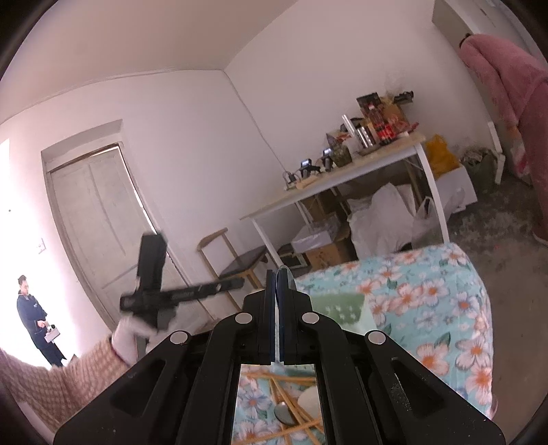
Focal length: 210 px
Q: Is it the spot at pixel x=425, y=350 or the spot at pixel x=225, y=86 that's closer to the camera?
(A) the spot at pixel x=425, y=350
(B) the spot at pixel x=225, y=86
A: A
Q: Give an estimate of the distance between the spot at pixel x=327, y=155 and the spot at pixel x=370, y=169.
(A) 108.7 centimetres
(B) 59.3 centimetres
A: B
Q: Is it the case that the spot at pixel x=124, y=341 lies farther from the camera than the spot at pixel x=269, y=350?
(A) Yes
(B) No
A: A
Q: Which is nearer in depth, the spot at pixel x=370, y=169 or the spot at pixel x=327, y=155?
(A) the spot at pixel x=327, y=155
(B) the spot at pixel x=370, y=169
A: B
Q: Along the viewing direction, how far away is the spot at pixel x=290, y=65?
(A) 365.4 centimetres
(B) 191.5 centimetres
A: B
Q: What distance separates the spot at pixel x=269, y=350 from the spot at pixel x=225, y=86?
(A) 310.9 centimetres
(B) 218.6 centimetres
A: A
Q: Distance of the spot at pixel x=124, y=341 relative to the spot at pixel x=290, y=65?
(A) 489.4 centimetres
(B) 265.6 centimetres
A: B
